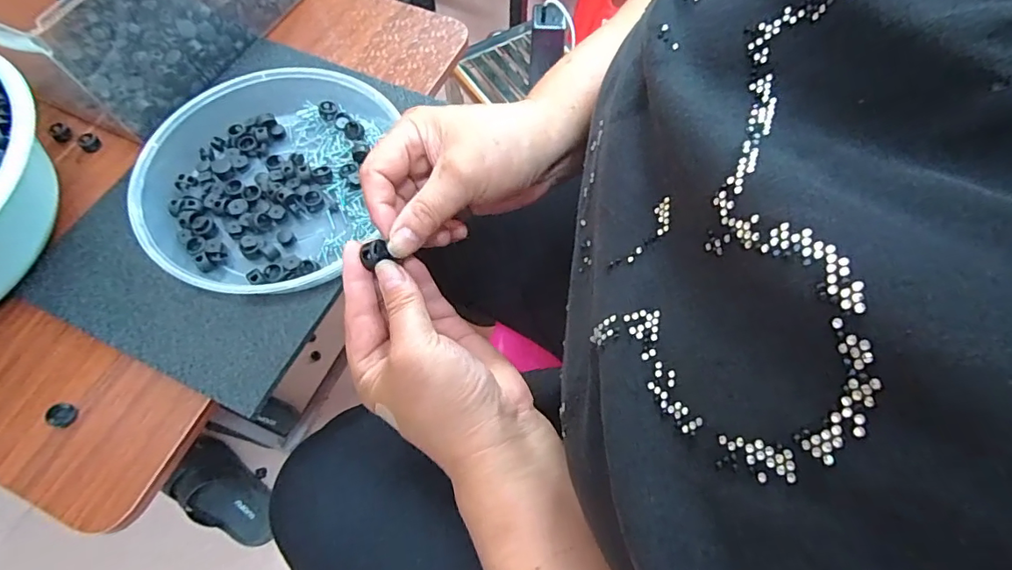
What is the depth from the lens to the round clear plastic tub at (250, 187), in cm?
44.6
